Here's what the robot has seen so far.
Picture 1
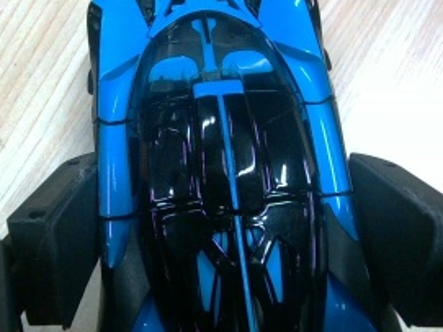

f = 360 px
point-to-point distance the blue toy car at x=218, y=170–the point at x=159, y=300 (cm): 2.9
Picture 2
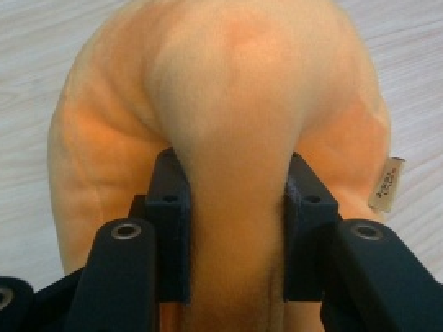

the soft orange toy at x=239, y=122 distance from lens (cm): 8.1
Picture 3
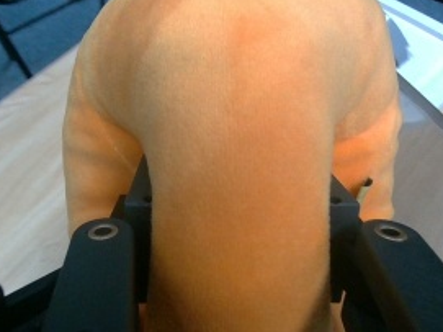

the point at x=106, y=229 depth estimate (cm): 7.6
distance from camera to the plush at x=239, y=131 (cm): 7.3
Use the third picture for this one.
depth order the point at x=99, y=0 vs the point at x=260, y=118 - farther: point at x=99, y=0
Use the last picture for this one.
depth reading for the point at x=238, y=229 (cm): 7.3
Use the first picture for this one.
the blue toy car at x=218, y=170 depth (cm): 7.6
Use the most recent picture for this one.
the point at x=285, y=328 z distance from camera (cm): 7.3
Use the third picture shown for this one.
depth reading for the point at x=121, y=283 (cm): 5.9
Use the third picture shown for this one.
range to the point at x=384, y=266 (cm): 6.7
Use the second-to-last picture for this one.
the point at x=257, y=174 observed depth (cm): 8.4
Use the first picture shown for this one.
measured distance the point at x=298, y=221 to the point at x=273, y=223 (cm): 0.5
